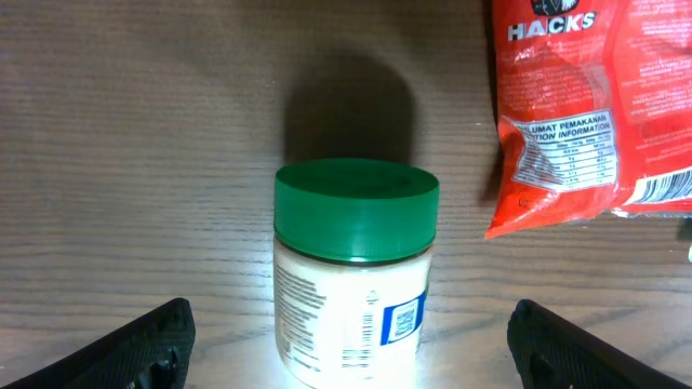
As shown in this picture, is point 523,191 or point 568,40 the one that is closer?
point 568,40

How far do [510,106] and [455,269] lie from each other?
3.70 inches

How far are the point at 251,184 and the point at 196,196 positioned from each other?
1.12 inches

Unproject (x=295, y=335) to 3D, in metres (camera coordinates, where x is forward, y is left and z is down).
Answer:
(0.130, 0.020, 0.052)

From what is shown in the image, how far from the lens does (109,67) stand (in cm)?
15.5

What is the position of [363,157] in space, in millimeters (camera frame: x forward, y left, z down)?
(175, -8, -19)

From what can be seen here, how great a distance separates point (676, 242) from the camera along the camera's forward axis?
20.3cm

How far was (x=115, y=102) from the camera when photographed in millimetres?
160

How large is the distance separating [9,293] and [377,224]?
0.21 meters

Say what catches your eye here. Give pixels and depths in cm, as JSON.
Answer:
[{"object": "green-lidded jar", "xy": [351, 269], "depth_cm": 11.8}]

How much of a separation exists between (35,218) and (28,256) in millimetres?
23

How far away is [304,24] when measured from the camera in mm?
154

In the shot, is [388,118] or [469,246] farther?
[469,246]

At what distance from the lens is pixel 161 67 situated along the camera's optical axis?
156mm

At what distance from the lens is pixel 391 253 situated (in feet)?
0.39

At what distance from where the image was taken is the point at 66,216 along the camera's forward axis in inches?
6.88

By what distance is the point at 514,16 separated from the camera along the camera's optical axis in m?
0.14

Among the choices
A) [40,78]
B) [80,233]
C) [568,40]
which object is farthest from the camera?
[80,233]
